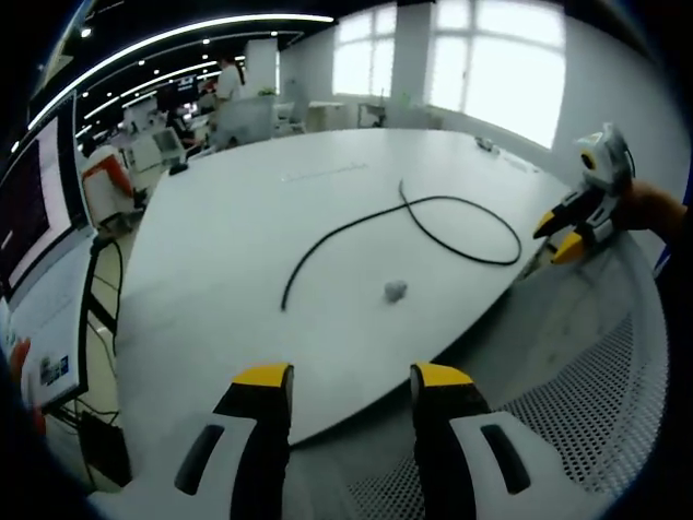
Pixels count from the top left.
Would you say the point at 476,122 or the point at 423,359 is farther from the camera? The point at 476,122
distance camera the point at 368,416
Report lengths in meters. 0.202m
Which is farther out, the point at 344,451 or the point at 455,236? The point at 455,236
